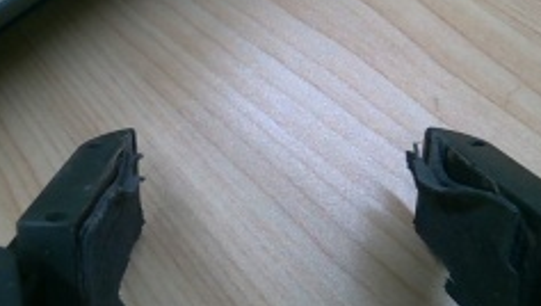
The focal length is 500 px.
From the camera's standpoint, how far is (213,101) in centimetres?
12.2

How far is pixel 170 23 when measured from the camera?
0.436 ft

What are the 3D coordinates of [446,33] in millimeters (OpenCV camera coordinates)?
(47, -33, 136)

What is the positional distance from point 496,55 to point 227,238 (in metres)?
0.09

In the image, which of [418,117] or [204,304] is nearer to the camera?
[204,304]

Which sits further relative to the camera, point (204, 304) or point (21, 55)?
point (21, 55)

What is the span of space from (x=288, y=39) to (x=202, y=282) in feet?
0.22

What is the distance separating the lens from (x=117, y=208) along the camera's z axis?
0.07m

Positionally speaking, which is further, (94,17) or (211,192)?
(94,17)

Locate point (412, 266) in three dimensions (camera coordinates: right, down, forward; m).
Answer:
(0.029, 0.023, 0.106)

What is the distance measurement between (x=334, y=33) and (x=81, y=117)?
0.07m

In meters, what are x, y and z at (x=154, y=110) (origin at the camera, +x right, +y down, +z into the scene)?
(-0.029, -0.010, 0.120)

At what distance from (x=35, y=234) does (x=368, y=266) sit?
69 mm

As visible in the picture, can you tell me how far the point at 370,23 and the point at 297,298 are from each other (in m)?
0.08

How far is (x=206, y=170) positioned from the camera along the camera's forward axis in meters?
0.11

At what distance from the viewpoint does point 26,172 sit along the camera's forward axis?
4.35 inches

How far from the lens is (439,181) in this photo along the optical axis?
0.290 ft

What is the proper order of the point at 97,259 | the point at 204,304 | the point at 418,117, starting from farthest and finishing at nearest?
the point at 418,117, the point at 204,304, the point at 97,259

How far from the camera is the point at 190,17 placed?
134 millimetres

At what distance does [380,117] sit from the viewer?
0.403 ft

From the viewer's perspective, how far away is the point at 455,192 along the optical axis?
0.08 m

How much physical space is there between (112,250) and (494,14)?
0.12 m

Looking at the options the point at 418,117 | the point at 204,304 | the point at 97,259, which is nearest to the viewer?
the point at 97,259
